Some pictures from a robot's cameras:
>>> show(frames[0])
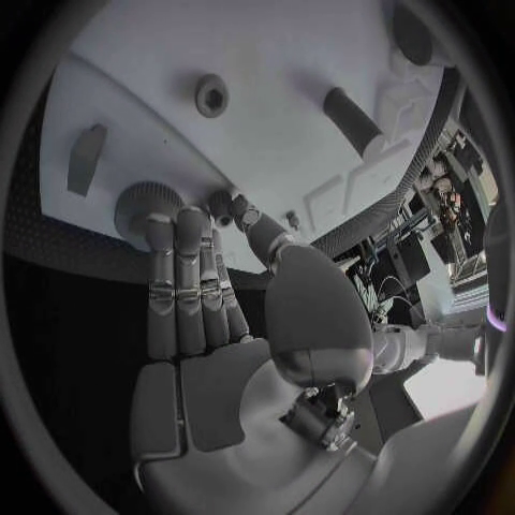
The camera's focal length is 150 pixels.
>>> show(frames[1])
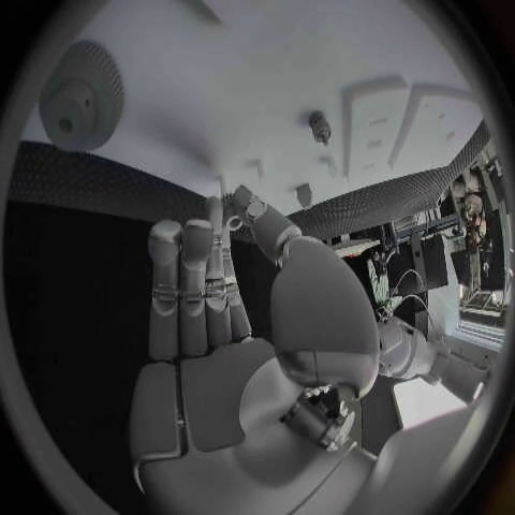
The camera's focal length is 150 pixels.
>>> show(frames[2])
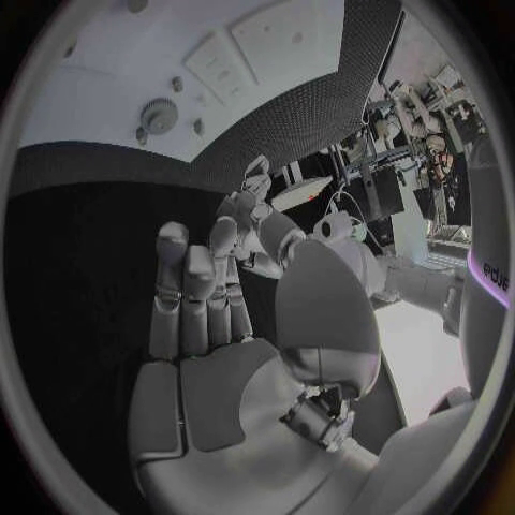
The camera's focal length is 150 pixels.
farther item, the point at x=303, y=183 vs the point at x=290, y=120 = point at x=303, y=183
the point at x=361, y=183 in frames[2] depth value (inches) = 36.6
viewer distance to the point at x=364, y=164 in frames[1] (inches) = 5.0
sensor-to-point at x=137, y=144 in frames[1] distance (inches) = 3.0
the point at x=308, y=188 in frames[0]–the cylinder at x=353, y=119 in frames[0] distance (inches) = 3.8
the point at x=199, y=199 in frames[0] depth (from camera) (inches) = 4.5
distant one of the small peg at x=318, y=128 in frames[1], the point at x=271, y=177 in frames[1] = point at x=271, y=177 in frames[1]
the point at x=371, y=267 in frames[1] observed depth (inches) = 70.7
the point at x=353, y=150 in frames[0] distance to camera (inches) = 4.2
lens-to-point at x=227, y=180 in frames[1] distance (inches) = 5.8
